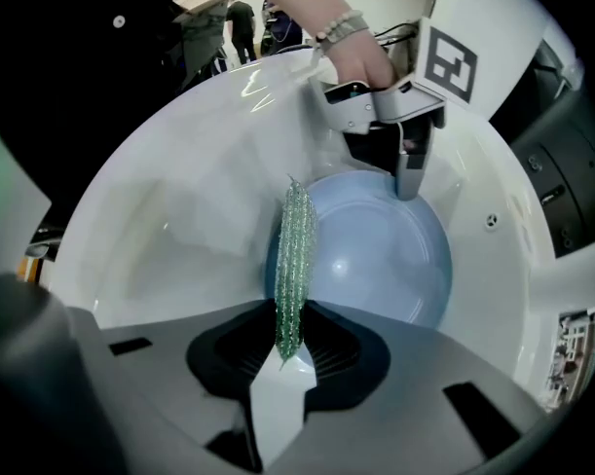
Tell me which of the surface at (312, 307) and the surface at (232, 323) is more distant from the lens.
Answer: the surface at (312, 307)
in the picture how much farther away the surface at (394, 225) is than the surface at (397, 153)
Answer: 63 mm
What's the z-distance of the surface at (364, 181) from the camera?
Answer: 177 mm
